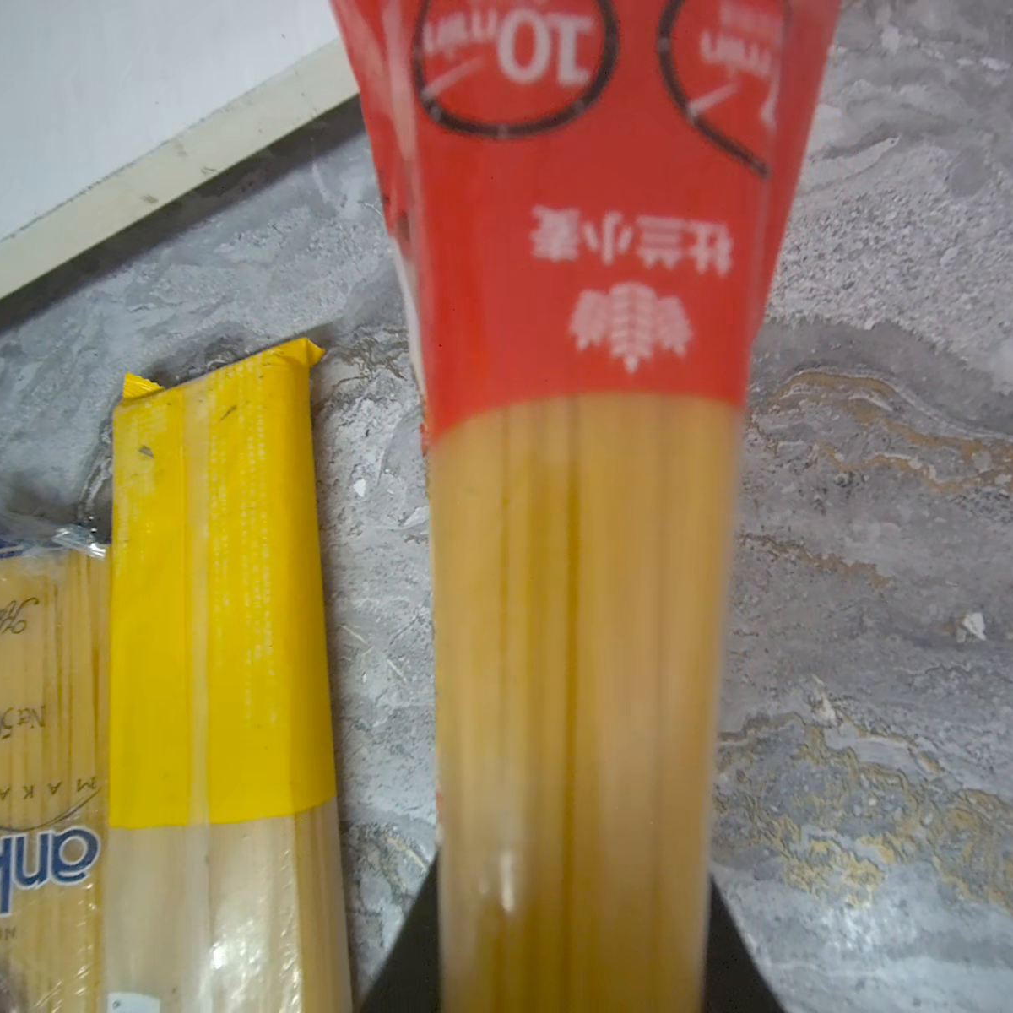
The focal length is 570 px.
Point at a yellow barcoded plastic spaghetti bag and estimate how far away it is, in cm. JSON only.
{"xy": [222, 842], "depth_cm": 17.7}
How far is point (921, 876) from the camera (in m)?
0.151
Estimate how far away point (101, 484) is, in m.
0.242
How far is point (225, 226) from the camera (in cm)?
24.3
